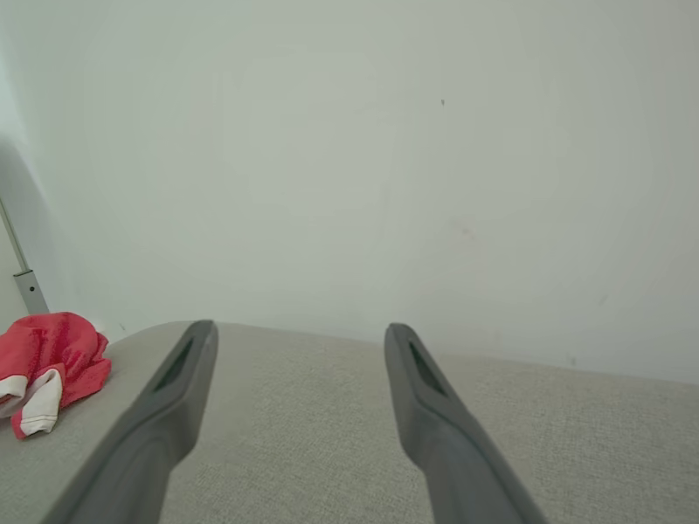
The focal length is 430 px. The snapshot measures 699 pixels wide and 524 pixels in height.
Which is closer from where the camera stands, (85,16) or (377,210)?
(377,210)

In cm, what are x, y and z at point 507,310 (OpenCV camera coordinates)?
(20.2, 6.4, 57.7)

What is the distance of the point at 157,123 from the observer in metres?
0.753

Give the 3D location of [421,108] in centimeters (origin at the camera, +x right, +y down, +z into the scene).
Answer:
(8.7, -18.7, 54.3)

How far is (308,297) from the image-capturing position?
72.2cm

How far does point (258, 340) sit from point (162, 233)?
0.472 meters

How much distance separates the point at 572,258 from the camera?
1.717 feet

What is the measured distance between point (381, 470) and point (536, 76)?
1.408 ft

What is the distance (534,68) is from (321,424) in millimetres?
424

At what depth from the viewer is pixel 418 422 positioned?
3.21 inches

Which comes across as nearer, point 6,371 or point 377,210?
point 6,371

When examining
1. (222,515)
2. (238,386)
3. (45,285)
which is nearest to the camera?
(222,515)

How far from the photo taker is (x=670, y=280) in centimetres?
48.7

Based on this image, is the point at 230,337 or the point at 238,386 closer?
the point at 238,386

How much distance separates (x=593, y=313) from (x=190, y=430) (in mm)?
552

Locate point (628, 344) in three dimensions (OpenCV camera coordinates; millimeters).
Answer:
(324, 97, 527)

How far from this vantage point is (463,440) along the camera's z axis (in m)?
0.074

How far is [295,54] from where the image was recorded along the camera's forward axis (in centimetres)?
59.1

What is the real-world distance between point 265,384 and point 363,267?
1.005 ft

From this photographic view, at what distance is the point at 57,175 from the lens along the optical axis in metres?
0.956

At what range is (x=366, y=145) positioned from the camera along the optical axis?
589 mm

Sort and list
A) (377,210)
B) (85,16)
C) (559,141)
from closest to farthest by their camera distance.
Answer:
1. (559,141)
2. (377,210)
3. (85,16)

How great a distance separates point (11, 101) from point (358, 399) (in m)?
1.126
